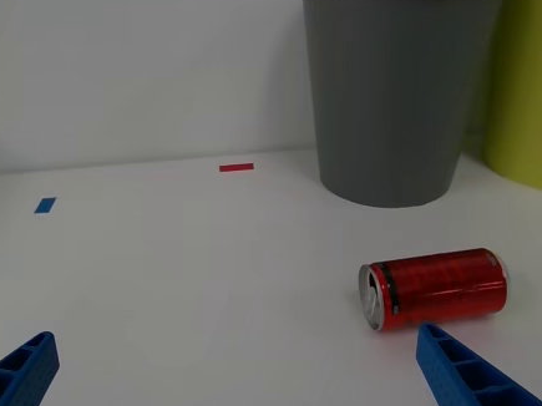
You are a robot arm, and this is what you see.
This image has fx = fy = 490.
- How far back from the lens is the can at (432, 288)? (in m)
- 0.362 m.
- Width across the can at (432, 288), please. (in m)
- 0.050 m.
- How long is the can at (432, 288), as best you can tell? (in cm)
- 10.8 cm.
